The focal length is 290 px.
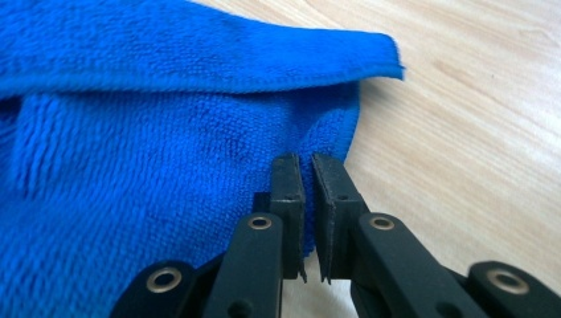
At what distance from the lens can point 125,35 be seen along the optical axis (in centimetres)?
9.5

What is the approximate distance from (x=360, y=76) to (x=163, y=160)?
0.260 feet

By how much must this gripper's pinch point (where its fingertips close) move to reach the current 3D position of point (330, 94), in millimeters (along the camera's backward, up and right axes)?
(-13, 34, 13)

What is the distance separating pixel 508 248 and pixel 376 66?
8.6 centimetres

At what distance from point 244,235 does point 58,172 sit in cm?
6.3

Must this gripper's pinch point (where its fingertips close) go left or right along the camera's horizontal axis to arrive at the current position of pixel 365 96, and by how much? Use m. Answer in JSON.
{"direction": "right", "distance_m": 0.034}

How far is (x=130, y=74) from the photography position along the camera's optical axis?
93mm

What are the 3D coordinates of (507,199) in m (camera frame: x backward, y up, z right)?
(-0.118, -0.017, 0.094)

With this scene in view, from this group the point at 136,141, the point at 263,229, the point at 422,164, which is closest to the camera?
the point at 263,229

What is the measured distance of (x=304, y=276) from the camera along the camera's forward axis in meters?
0.098

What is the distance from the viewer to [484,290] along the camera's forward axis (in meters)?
0.051

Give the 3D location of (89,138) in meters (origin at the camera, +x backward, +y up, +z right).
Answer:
(-0.089, 0.006, -0.059)

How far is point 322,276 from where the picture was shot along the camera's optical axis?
77mm

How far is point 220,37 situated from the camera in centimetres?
11.8

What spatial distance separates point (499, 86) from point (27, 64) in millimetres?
197

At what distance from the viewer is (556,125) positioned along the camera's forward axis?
0.447ft

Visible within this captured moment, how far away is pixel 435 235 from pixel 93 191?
0.397ft

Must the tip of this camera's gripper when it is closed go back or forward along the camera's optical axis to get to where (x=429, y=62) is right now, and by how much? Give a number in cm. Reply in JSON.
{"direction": "forward", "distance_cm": 4.1}

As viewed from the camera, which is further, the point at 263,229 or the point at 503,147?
the point at 503,147

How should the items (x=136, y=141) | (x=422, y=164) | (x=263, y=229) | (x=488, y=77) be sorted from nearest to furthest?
1. (x=263, y=229)
2. (x=136, y=141)
3. (x=422, y=164)
4. (x=488, y=77)

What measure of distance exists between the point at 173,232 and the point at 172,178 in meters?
0.018

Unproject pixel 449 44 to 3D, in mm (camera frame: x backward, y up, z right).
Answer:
(-161, 64, 95)

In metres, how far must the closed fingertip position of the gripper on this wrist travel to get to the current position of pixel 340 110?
0.031

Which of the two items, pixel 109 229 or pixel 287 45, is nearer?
pixel 109 229

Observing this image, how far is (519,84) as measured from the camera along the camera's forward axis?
0.485 ft

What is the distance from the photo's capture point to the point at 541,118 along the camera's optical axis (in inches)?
5.44
